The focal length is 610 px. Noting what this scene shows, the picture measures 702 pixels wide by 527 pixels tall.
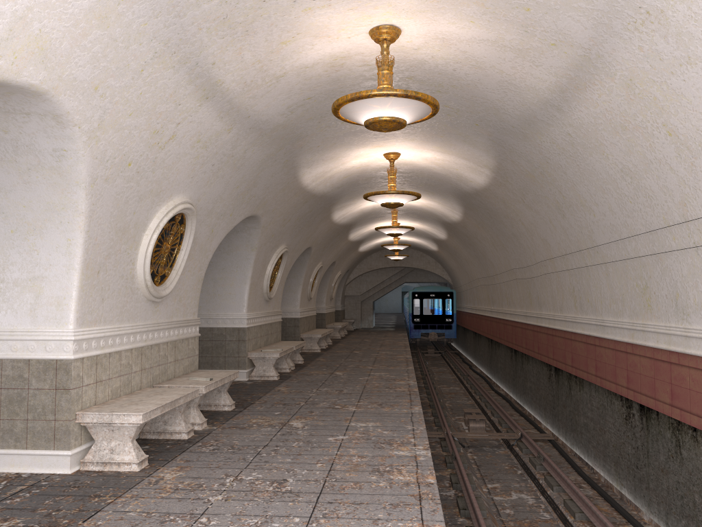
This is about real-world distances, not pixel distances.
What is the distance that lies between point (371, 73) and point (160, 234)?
2942mm

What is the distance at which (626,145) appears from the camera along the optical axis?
226 inches

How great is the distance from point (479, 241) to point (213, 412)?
978 cm

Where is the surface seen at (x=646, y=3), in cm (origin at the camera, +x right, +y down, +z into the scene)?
(195, -172, 401)

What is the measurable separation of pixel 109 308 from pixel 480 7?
172 inches

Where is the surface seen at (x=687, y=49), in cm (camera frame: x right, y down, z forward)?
(227, -144, 409)

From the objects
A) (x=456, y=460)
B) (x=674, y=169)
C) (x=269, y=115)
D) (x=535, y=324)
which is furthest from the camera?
(x=535, y=324)

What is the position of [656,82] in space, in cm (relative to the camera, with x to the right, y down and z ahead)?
(234, -138, 465)

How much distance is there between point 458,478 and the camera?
8.19 metres

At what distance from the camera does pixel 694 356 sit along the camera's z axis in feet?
18.7

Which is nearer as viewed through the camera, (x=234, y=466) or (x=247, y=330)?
(x=234, y=466)

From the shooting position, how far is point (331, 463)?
5.53 metres

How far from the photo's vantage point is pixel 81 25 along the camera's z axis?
151 inches

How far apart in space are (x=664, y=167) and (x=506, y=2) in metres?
2.03

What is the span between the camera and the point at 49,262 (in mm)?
5314

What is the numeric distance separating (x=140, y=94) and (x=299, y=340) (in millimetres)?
12786

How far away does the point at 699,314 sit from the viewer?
555 centimetres

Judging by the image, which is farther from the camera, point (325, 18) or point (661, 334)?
point (661, 334)

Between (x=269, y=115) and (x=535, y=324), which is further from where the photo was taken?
(x=535, y=324)

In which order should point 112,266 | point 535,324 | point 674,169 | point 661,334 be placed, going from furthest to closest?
point 535,324, point 661,334, point 112,266, point 674,169

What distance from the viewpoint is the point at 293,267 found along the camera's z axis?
16987mm

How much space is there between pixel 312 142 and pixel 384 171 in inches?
134

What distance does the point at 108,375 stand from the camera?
5.93m
